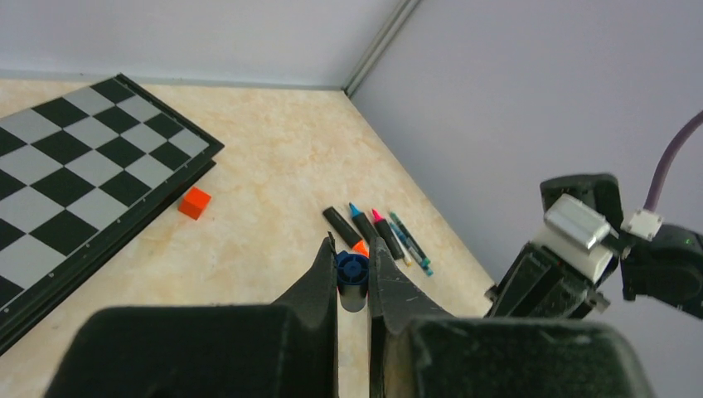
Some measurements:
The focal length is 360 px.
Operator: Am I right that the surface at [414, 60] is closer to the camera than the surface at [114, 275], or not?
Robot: No.
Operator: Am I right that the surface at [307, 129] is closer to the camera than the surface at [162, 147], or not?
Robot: No.
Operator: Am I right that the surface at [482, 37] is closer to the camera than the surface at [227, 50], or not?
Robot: No.
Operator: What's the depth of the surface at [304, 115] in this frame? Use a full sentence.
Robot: Seen from the camera, the surface at [304, 115] lies at a depth of 28.0 in.
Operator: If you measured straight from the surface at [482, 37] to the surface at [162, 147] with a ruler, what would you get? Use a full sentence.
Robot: The surface at [482, 37] and the surface at [162, 147] are 24.5 in apart.
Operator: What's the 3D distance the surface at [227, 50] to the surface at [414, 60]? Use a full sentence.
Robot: Going straight from the surface at [227, 50] to the surface at [414, 60] covers 16.3 in.
